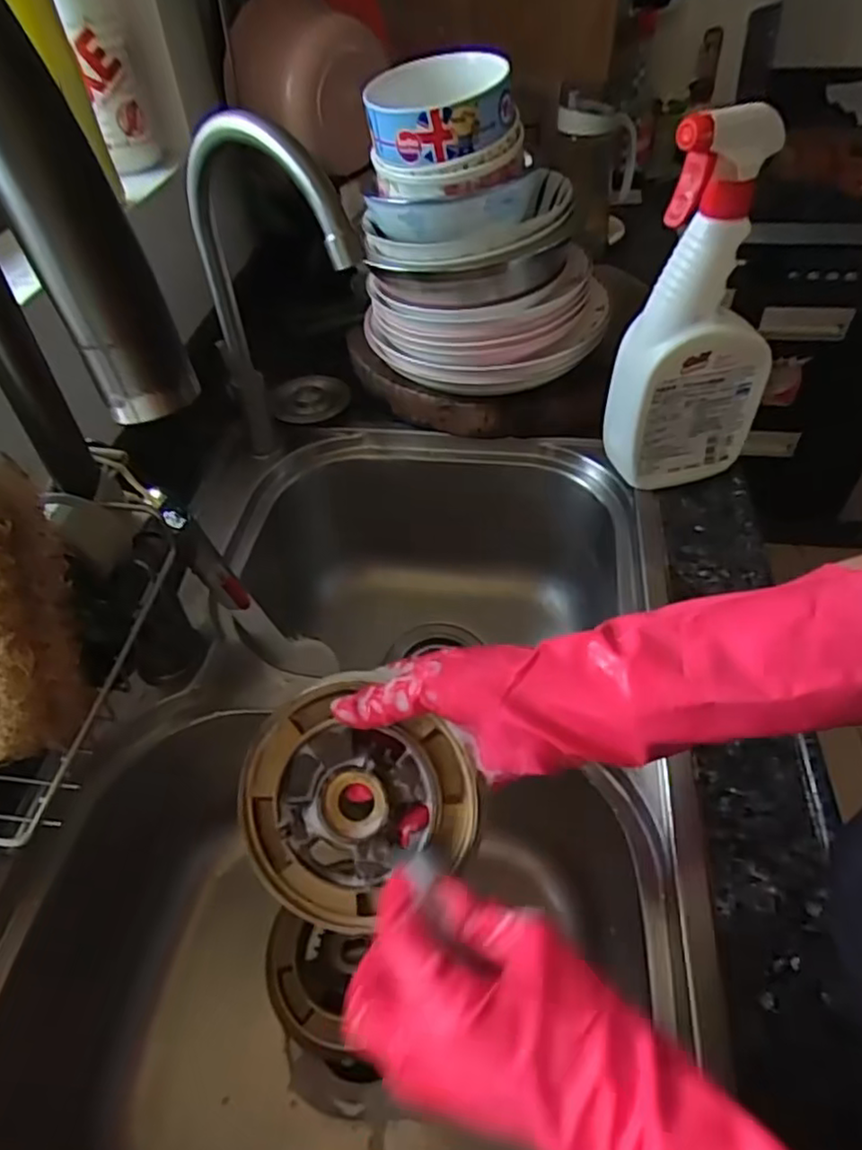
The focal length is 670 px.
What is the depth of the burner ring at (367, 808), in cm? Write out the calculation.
Opposite edges: (256, 873), (448, 725)
True size: about 13.2 cm
Size in pixels = sqrt((448 - 256)^2 + (873 - 725)^2) = 242 px
Distance from the camera = focal length * true size / size in pixels = 670 * 13.2 / 242 = 36.5 cm
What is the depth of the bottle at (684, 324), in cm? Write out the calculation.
Opposite edges: (760, 102), (657, 490)
True size: about 30.1 cm
Size in pixels = sqrt((760 - 657)^2 + (490 - 102)^2) = 401 px
Distance from the camera = focal length * true size / size in pixels = 670 * 30.1 / 401 = 50.3 cm
